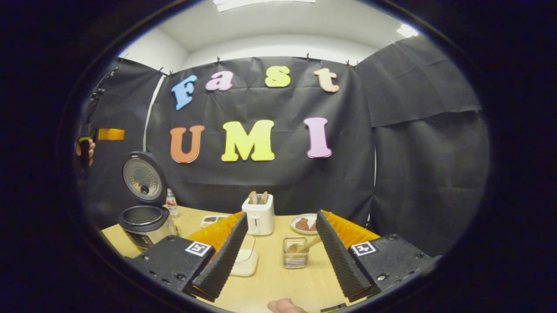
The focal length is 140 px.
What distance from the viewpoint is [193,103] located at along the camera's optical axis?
84.9 centimetres

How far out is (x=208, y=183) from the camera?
856mm

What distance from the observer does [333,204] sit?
2.841 ft

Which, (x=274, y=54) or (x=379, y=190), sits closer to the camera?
(x=379, y=190)

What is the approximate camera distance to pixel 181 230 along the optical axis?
1.524ft

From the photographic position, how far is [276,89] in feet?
2.922

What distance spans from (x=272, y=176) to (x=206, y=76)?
3.457 feet

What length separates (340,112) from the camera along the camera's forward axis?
85.0cm

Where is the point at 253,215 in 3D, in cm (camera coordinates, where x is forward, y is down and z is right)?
(51.1, 25.6, -9.9)

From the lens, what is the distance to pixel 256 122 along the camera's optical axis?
2.945ft

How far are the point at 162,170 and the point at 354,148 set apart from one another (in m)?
1.437

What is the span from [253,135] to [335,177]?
2.055 ft

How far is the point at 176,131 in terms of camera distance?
83.6 centimetres

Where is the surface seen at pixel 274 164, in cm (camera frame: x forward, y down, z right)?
(88.0, 3.7, -2.2)

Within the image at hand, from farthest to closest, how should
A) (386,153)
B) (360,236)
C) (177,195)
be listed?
(177,195) → (386,153) → (360,236)

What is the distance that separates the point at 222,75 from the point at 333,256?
1258 millimetres

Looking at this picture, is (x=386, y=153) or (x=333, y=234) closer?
(x=333, y=234)

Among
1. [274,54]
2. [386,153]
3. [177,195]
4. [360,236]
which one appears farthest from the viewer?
[274,54]

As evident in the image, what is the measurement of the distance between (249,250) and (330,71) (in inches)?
54.72

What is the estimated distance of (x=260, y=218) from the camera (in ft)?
1.685

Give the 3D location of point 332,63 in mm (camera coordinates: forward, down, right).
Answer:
(878, -957, 481)

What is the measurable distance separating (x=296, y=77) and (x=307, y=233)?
1.139 metres

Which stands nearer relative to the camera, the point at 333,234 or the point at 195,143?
the point at 333,234
